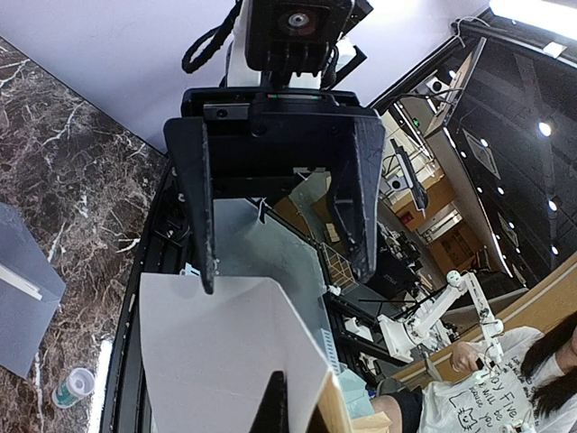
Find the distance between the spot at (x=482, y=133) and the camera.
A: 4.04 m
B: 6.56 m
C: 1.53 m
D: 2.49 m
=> A
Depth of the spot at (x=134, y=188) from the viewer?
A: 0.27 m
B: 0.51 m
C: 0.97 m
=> B
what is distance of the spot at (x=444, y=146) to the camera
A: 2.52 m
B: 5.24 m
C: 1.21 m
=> B
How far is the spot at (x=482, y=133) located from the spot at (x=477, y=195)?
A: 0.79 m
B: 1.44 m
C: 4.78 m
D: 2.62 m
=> B
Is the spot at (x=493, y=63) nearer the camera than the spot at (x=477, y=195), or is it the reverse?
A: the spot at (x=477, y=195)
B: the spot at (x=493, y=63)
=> B
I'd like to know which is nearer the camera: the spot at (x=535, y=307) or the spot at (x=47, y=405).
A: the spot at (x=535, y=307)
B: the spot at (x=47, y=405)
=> B
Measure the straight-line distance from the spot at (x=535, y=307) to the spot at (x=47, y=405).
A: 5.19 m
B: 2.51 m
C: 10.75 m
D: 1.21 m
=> B
